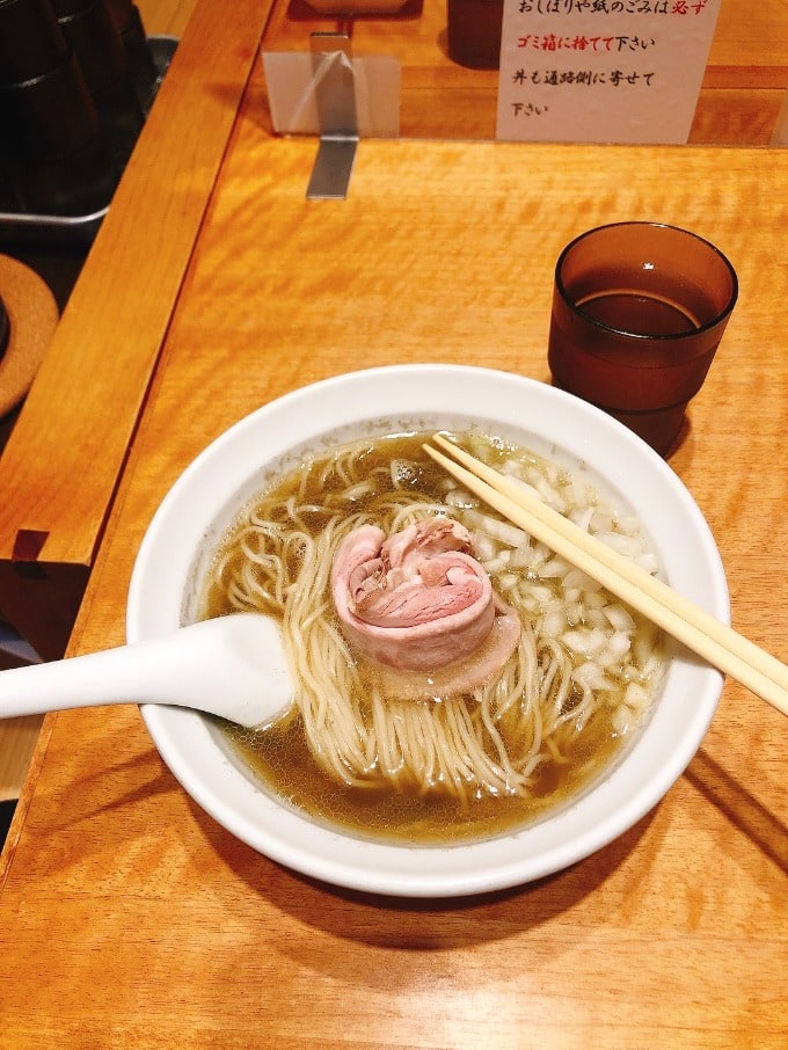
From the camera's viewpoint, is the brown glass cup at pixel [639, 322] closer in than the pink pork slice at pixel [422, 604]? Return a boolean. False
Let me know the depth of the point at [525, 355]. Approximately 48.4 centimetres.
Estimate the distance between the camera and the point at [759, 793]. Approximately 36.0 centimetres.
